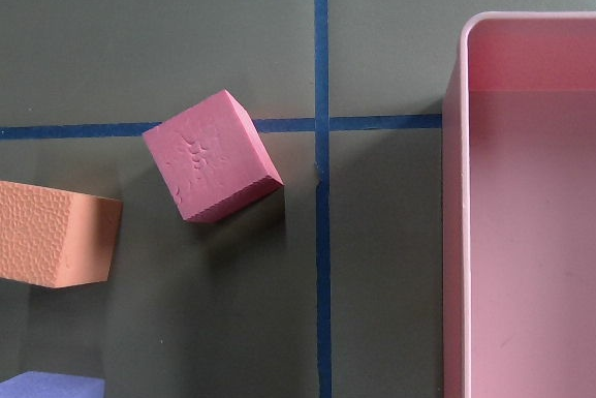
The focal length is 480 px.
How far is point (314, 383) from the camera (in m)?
0.342
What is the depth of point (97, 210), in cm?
32.6
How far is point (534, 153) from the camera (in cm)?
34.0
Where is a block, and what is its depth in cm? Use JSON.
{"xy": [217, 169], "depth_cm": 29.6}
